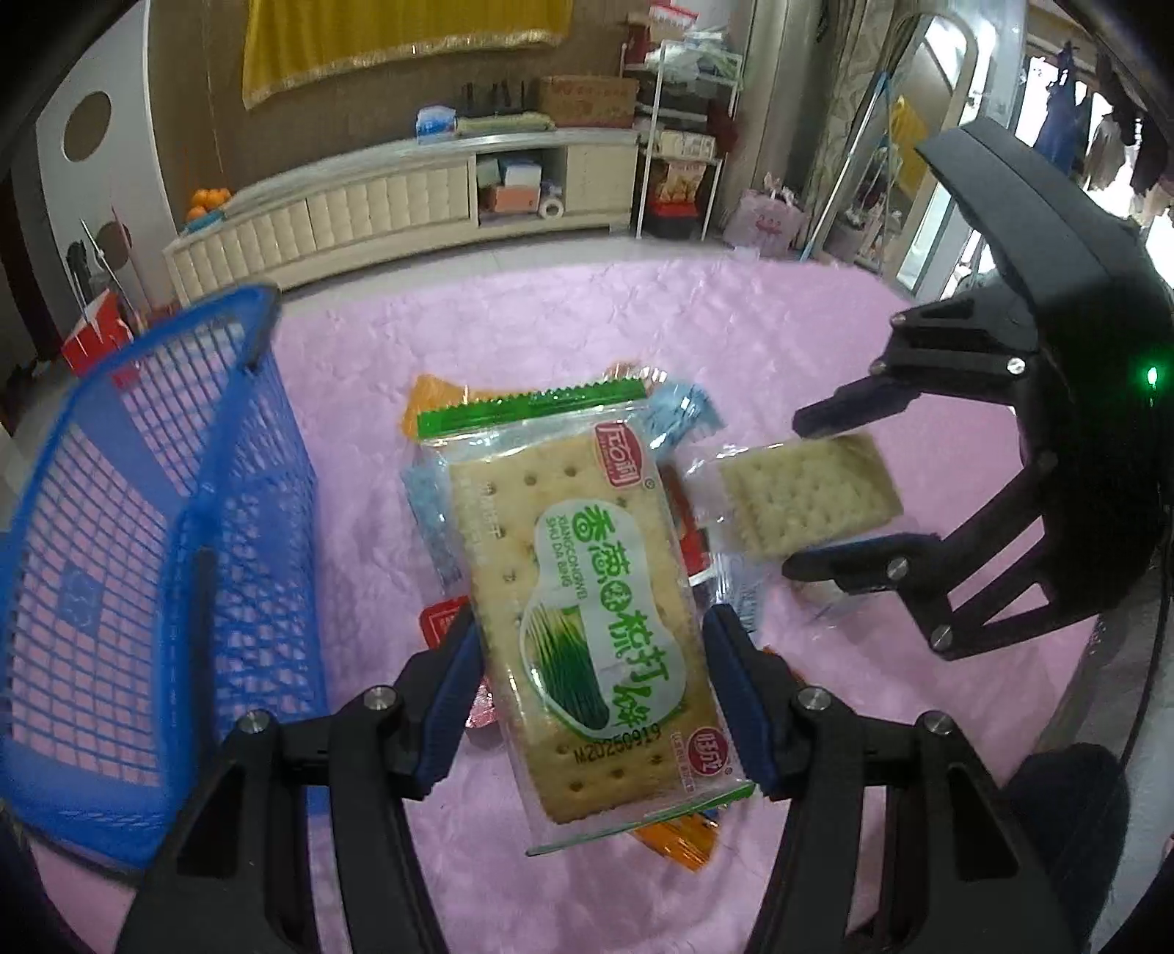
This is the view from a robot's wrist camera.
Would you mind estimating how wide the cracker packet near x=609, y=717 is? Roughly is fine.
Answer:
0.05 m.
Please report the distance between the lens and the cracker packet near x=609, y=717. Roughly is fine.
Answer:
0.10 m.
